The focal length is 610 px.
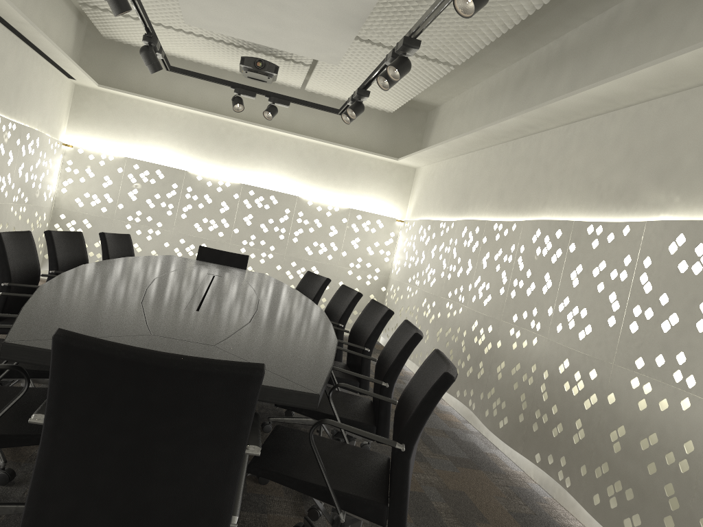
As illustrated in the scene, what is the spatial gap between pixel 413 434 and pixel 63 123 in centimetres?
575

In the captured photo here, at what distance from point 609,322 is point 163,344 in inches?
84.6

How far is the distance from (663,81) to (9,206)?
4.82m

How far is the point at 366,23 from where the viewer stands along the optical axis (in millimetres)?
4062

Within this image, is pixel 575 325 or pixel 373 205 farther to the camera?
pixel 373 205

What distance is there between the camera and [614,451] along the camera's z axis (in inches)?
102

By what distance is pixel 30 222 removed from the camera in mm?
5574

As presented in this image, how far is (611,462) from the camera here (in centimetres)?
259

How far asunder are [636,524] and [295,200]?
15.7ft

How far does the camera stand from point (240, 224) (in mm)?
6474

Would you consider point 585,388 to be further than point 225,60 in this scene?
No

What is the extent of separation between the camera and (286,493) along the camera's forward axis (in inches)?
96.4

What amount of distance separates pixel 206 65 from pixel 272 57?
4.48 ft

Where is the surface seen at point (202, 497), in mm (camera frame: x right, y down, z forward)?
(-315, 494, 1283)

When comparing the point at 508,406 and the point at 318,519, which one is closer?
the point at 318,519

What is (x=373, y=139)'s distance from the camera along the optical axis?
680 centimetres

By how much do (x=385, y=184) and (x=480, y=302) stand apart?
9.67 ft

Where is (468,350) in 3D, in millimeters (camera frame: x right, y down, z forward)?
(822, 615, 4276)

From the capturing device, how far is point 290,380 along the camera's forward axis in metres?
1.58

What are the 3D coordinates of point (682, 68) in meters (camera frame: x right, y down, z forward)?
(1.36, -0.80, 2.49)

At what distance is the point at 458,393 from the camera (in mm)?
4469

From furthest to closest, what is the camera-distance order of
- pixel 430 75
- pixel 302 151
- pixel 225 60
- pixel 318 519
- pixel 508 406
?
pixel 302 151
pixel 225 60
pixel 430 75
pixel 508 406
pixel 318 519

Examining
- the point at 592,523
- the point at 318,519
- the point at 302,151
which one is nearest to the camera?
the point at 318,519
